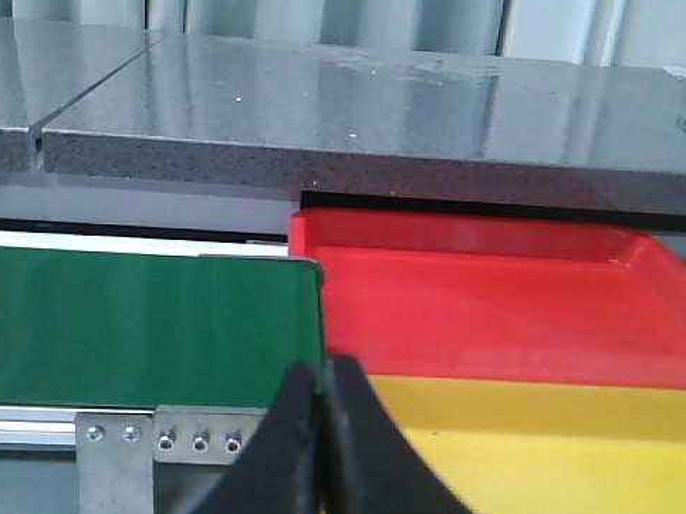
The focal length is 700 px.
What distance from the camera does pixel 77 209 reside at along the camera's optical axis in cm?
61.2

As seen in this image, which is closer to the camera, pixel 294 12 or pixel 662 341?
pixel 662 341

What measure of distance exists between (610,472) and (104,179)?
0.444 m

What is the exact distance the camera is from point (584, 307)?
570mm

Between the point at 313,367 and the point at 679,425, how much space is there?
14.91 inches

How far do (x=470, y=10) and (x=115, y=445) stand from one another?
1.070 m

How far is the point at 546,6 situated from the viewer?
1160 mm

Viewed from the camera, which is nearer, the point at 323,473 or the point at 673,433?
the point at 323,473

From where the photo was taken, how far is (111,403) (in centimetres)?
30.5

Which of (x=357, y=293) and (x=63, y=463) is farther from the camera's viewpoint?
(x=357, y=293)

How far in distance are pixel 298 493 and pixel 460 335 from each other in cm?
44.5

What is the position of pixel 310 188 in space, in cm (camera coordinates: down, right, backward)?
(-6.0, -2.8, -60.0)

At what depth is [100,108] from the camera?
2.114 ft

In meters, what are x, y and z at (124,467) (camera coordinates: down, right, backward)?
(0.093, -0.097, -0.312)

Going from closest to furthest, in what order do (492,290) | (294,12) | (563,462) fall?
(563,462) → (492,290) → (294,12)

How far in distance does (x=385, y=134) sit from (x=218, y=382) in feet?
1.243

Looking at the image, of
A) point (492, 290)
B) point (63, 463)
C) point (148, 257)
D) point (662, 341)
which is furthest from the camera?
point (492, 290)

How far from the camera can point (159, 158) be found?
0.582 meters

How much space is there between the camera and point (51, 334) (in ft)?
1.145

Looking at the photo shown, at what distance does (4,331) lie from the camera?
1.136 feet

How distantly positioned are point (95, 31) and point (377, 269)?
0.718 metres

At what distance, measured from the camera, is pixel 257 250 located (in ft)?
2.034

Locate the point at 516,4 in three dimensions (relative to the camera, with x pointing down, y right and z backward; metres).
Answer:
(-0.420, 0.288, -1.163)
